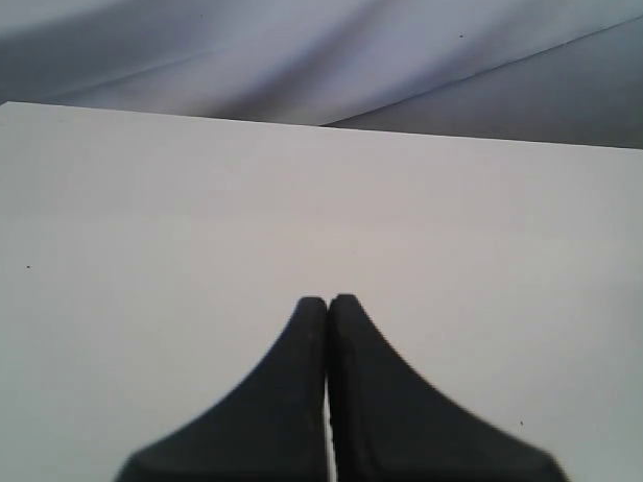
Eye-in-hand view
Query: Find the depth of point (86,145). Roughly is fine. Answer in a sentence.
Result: Point (86,145) sits 60 cm from the camera.
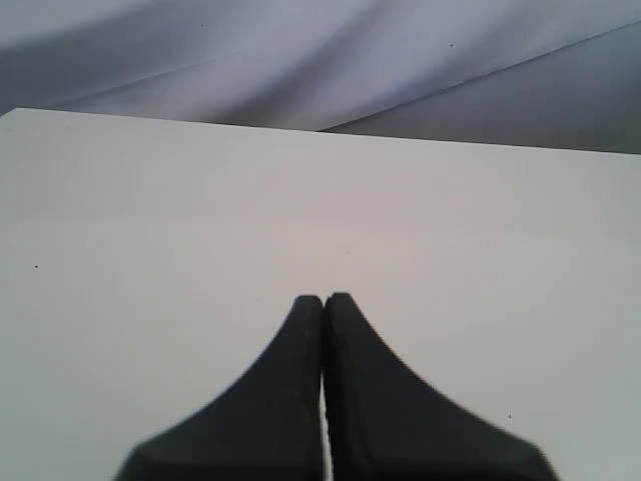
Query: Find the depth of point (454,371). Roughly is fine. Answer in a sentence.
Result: Point (454,371) sits 35 cm from the camera.
